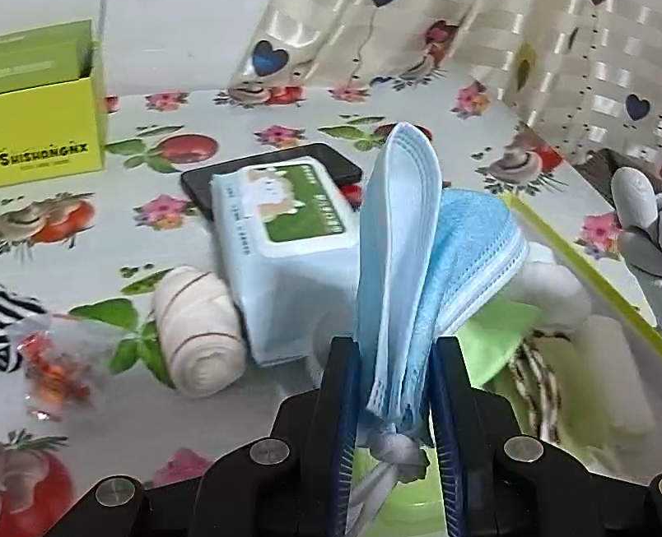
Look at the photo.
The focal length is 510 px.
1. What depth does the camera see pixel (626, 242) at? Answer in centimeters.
I'd say 16.8 cm.
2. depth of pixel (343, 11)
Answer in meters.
About 0.553 m.
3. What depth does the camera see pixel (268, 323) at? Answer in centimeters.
About 27.0 cm.
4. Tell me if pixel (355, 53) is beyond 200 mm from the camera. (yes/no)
Yes.
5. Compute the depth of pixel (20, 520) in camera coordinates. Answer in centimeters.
About 20.0 cm from the camera.
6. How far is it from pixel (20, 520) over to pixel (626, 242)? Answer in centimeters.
30.8 cm or so.
